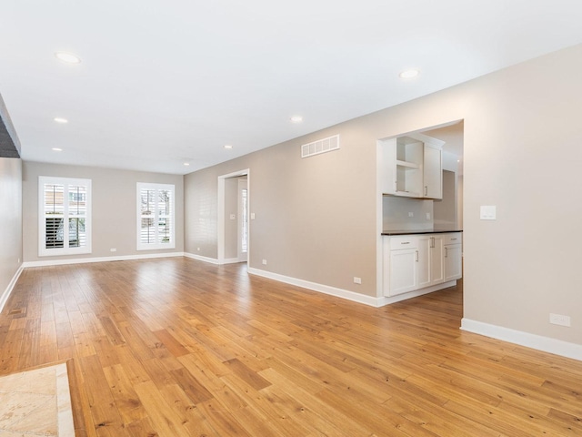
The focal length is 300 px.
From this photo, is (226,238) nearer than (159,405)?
No

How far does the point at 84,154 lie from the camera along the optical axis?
21.6 ft

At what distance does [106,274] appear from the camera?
6.37 m

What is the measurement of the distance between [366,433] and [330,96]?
320 centimetres

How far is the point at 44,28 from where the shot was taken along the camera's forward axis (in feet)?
7.40

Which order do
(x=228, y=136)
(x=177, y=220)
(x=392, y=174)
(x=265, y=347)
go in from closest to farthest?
(x=265, y=347)
(x=392, y=174)
(x=228, y=136)
(x=177, y=220)

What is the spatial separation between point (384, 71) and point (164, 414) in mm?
3270

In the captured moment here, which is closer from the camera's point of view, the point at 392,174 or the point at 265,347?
the point at 265,347

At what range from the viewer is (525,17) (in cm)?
215

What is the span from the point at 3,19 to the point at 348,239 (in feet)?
13.2

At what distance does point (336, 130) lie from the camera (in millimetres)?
4551

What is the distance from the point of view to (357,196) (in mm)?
4227

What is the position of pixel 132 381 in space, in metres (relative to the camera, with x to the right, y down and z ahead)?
(-1.12, 1.15, 2.12)

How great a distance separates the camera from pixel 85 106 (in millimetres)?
3768

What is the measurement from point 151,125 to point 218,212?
350cm

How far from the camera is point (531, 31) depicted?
90.6 inches

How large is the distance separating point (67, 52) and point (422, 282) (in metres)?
4.89

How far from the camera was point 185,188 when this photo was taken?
31.5 ft

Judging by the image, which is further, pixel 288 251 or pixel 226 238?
pixel 226 238

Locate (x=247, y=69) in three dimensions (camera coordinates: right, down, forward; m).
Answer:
(-0.41, -1.43, 2.88)

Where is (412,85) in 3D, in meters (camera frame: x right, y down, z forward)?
(1.29, -1.42, 3.20)

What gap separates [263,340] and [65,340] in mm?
1894

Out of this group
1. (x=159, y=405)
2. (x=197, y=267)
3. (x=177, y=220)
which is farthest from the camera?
(x=177, y=220)
